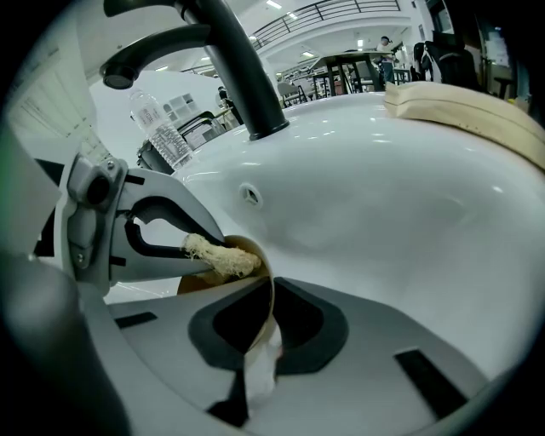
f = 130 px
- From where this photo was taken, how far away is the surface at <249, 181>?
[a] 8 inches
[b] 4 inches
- b
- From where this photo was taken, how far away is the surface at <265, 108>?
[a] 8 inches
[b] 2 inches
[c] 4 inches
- c
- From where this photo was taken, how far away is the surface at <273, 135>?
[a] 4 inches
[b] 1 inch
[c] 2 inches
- a
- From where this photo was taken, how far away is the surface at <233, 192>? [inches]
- 5 inches.
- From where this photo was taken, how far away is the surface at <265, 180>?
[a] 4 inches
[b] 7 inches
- a
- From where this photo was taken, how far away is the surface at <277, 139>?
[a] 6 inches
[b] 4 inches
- b
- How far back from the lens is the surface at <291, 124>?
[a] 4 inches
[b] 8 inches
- a
